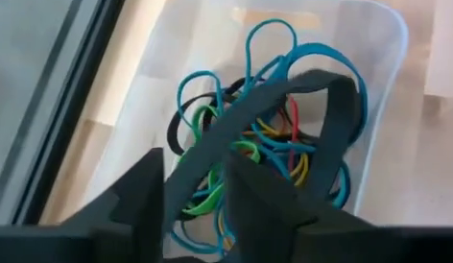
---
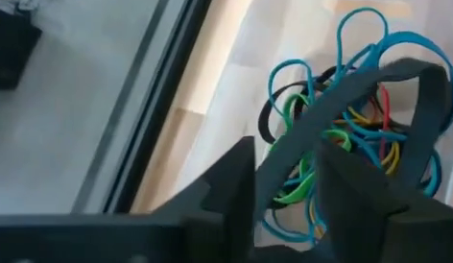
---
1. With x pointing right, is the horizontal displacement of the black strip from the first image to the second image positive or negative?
positive
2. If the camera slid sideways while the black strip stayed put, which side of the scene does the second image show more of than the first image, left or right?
left
